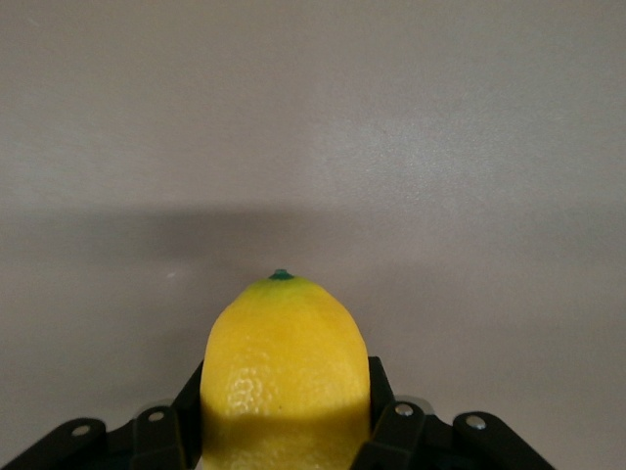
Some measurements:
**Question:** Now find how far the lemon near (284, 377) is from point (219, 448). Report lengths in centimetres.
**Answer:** about 2.9 centimetres

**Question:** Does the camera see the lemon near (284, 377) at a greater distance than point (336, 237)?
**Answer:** no

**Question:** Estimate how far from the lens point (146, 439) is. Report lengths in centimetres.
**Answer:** about 10.1 centimetres

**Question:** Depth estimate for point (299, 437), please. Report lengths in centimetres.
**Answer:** about 10.8 centimetres

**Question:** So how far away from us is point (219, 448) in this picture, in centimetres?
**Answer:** about 11.3 centimetres

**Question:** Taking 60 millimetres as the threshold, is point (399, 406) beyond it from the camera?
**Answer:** yes

